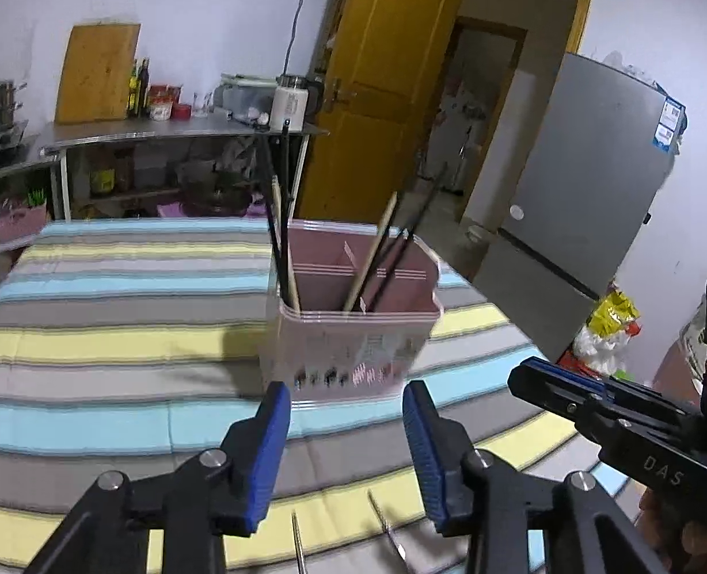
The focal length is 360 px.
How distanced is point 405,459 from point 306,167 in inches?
61.70

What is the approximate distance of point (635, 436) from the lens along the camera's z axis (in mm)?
99

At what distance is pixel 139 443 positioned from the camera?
0.23 m

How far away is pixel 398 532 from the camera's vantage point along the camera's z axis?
23.1 centimetres

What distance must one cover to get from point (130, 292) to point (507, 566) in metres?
0.44

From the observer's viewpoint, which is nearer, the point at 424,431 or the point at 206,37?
the point at 424,431

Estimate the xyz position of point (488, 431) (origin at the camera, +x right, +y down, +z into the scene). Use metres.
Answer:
(0.146, 0.154, 0.340)

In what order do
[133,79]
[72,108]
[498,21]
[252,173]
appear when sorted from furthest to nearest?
[498,21] > [252,173] > [133,79] > [72,108]

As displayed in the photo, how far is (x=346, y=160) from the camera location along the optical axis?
1.78 m

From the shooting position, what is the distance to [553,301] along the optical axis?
3.754ft

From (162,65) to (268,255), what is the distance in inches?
51.82

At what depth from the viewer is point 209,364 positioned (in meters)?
0.32

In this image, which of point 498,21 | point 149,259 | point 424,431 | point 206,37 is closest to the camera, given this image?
point 424,431

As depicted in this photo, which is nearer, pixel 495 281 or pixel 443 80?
pixel 495 281

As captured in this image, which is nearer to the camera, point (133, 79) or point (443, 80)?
point (133, 79)

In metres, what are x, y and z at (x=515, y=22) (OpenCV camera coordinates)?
(1.404, -2.288, 2.179)

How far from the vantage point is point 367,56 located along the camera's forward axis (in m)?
1.46

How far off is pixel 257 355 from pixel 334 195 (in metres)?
1.61

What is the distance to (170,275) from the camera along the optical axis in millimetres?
416

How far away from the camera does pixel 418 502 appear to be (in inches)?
10.12

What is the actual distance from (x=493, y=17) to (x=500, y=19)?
0.259 ft

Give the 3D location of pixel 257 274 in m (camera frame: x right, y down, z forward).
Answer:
(-0.130, -0.018, 0.467)

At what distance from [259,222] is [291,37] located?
144.8 cm
